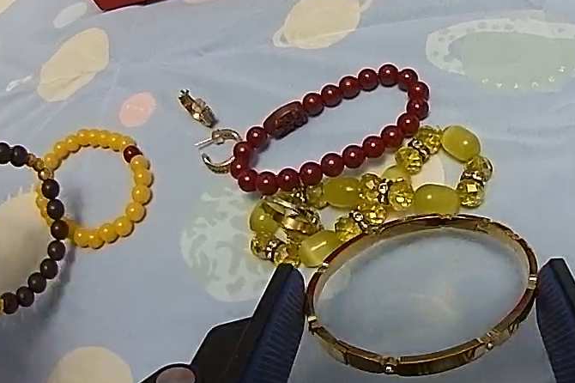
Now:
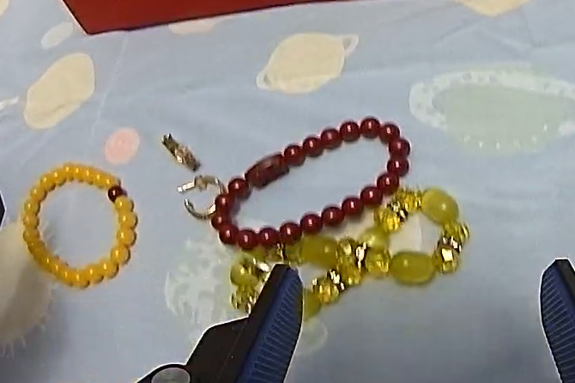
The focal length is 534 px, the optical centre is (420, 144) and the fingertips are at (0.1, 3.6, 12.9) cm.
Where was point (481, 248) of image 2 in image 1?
[505, 181]
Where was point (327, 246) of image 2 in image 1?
[349, 185]
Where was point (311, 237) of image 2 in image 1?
[332, 178]
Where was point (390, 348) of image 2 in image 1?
[414, 284]
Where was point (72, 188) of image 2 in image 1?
[87, 153]
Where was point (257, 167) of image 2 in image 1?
[275, 115]
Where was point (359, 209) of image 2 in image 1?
[380, 149]
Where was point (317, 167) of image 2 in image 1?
[336, 115]
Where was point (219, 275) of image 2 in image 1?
[237, 224]
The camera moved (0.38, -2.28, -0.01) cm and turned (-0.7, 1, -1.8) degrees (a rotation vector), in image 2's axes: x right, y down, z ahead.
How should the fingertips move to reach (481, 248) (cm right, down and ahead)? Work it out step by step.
Same point in image 1: (505, 181)
Lens distortion: small
With the camera's turn undone = (505, 181) rotated by (0.7, -1, 1.8) degrees = (494, 177)
Disparity in y = 177 - 248 = -71 px
Pixels from centre = 177 - 144 = 33 px
Depth = (focal length * move down - pixels from centre * move ahead) / disparity = (534 * (-2.28) - 33 * (-0.01)) / (-71) = (-1217.52 - (-0.33)) / (-71) = -1217.19 / (-71) = 17.1 cm
Right of the camera = (x - centre x) * depth / focal length = (481 - 420) * 17.1 / 534 = 2.0 cm
Down from the camera = (y - centre y) * depth / focal length = (248 - 144) * 17.1 / 534 = 3.3 cm
From the fingertips = (right, down, depth) - fingertips = (2.0, 3.3, 17.1) - (0.1, 3.6, 12.9) = (1.9, -0.3, 4.2) cm
If I closed now, would that point be between the fingertips? no
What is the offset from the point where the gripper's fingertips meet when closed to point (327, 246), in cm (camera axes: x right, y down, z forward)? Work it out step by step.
Same point in image 1: (349, 185)
Lens distortion: small
With the camera's turn undone = (349, 185) rotated by (0.7, -1, 1.8) degrees = (338, 176)
Disparity in y = 176 - 246 = -70 px
Pixels from centre = 176 - 144 = 32 px
Depth = (focal length * move down - pixels from centre * move ahead) / disparity = (534 * (-2.28) - 32 * (-0.01)) / (-70) = (-1217.52 - (-0.32)) / (-70) = -1217.2 / (-70) = 17.4 cm
Right of the camera = (x - centre x) * depth / focal length = (327 - 420) * 17.4 / 534 = -3.0 cm
Down from the camera = (y - centre y) * depth / focal length = (246 - 144) * 17.4 / 534 = 3.3 cm
From the fingertips = (right, down, depth) - fingertips = (-3.0, 3.3, 17.4) - (0.1, 3.6, 12.9) = (-3.1, -0.3, 4.5) cm
If I closed now, would that point be between the fingertips? no
